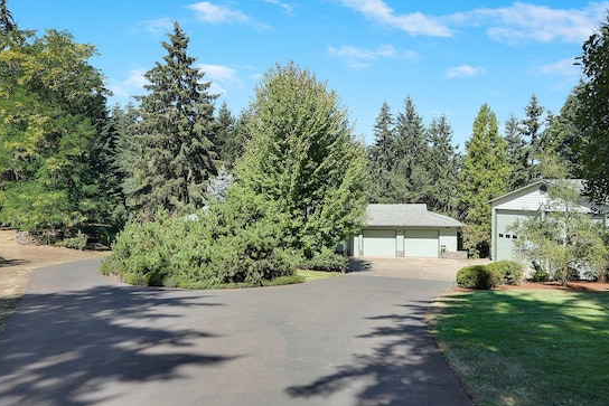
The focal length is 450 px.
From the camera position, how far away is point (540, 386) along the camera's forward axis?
591cm

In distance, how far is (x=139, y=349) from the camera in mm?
8235

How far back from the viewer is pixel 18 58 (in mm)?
33457

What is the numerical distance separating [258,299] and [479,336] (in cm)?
748

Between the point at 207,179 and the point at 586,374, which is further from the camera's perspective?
the point at 207,179

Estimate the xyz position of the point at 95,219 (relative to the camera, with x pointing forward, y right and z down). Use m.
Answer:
(37.44, -17.36, 1.41)

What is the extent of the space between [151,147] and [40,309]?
1255 inches

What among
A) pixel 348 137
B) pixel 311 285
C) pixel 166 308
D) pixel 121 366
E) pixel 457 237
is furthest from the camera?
pixel 457 237

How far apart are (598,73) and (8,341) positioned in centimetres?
1064

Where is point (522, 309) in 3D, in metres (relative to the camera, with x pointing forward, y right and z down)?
(12.50, 6.16, 3.01)

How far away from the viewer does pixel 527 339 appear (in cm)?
867

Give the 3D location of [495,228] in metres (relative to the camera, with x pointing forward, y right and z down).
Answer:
(28.82, 12.40, 1.68)

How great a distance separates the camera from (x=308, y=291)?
1665 cm

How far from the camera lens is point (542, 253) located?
19.1 m

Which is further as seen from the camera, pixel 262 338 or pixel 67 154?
pixel 67 154

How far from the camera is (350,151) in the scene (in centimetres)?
2599

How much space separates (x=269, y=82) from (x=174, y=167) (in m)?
20.1

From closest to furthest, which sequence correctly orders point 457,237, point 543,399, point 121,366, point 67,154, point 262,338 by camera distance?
point 543,399
point 121,366
point 262,338
point 67,154
point 457,237

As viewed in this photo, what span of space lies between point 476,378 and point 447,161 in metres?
54.6

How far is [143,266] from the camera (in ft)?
61.7

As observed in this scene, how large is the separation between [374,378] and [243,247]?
476 inches

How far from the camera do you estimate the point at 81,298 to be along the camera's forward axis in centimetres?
1456

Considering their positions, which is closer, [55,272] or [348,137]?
[55,272]
